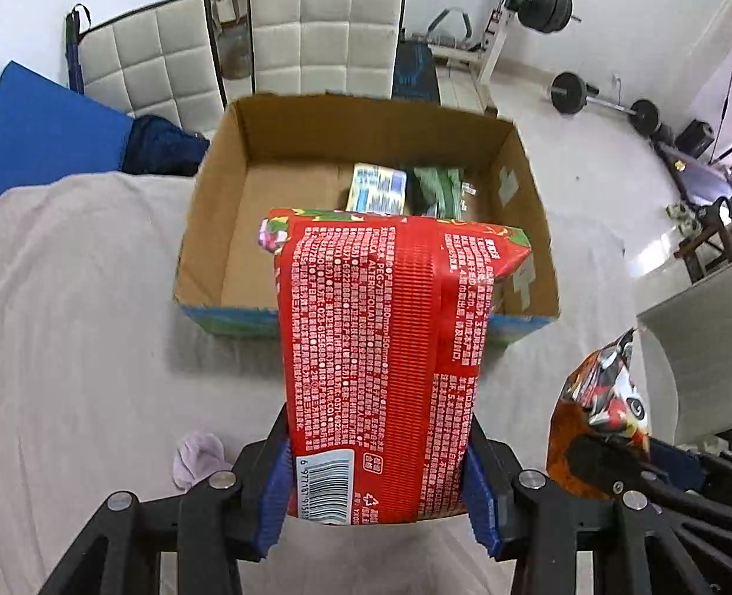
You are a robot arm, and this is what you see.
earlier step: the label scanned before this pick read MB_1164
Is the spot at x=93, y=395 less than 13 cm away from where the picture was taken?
No

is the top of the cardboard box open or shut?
the cardboard box is open at the top.

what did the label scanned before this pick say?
MB_1164

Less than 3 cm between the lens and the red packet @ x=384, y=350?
No

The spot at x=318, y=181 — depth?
Approx. 42.8 cm

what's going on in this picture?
a black gripper is holding a red packet with white printed text in front of a cardboard box on a cloth-covered surface, with chairs and weights in the background.

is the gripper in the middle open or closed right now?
closed around a red packet

